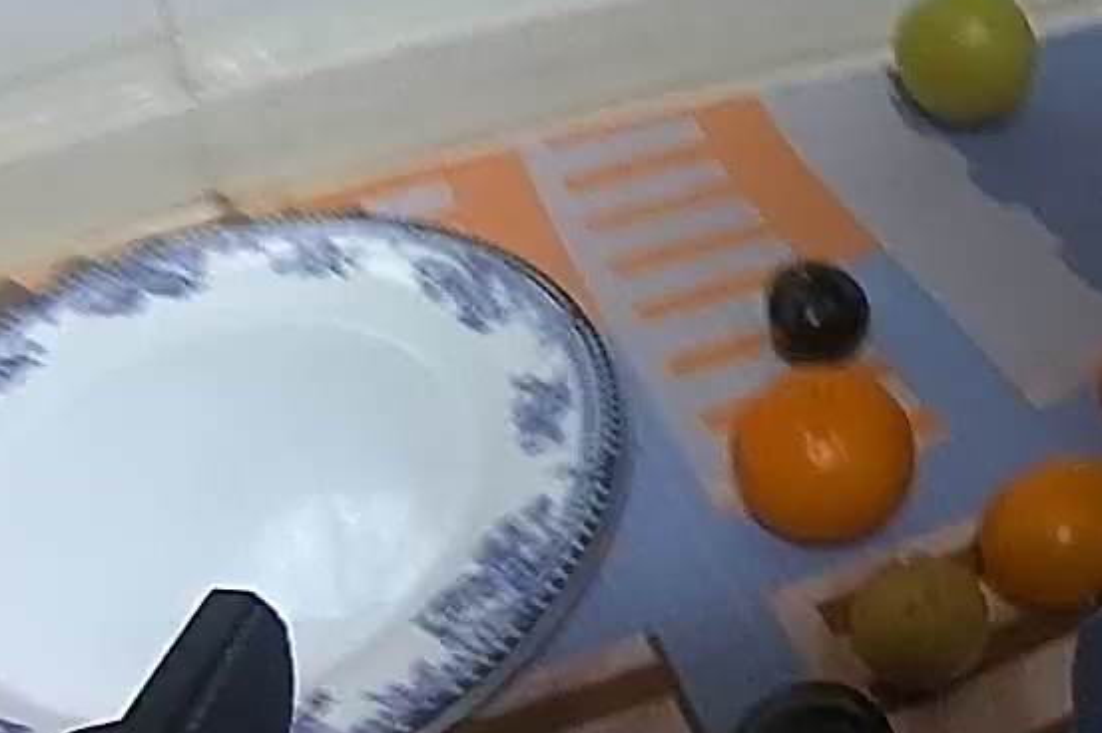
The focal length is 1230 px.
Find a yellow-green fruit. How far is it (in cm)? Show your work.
Location: (921, 618)
Edge pixels: (847, 624), (987, 624)
Apparent size = 987 - 847 = 140 px
Real size ~ 2.7 cm
Depth = focal length * real size / apparent size = 1230 * 2.7 / 140 = 23.7 cm
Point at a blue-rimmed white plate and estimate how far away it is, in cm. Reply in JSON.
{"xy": [357, 421], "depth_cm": 31.0}
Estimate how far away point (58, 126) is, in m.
0.383
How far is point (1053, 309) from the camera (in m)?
0.332
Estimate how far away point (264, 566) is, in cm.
27.0
